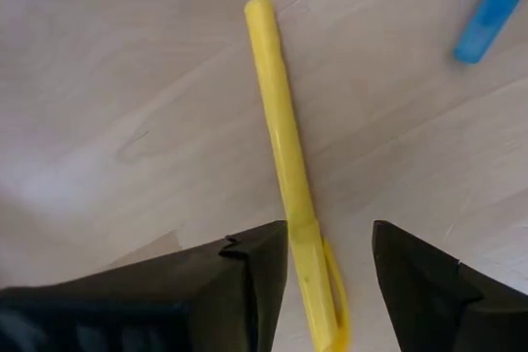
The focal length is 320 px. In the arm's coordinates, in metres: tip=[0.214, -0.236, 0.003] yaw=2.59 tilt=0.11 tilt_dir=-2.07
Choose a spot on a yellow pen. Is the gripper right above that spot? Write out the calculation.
Yellow pen: pixel (287, 176)
Going straight down, the gripper lands at: (319, 227)
Error right in the picture ~ -0.012 m
Error up in the picture ~ 0.019 m
Picture right, in the arm's axes = (cos(yaw), sin(yaw)) = (cos(2.59), sin(2.59)) = (-0.852, 0.524)
Picture up, in the arm's axes = (-sin(yaw), cos(yaw)) = (-0.524, -0.852)
Move = error right * picture right + error up * picture up = -0.012 * (-0.852, 0.524) + 0.019 * (-0.524, -0.852) = (0.000, -0.022) m
Goal = tip + move = (0.214, -0.236) + (0.000, -0.022) = (0.214, -0.258) m
Length of the move = sqrt(0.000**2 + (-0.022)**2) = 0.022 m
Lined up (within 0.02 m)? 0.022 >= 0.02, so no
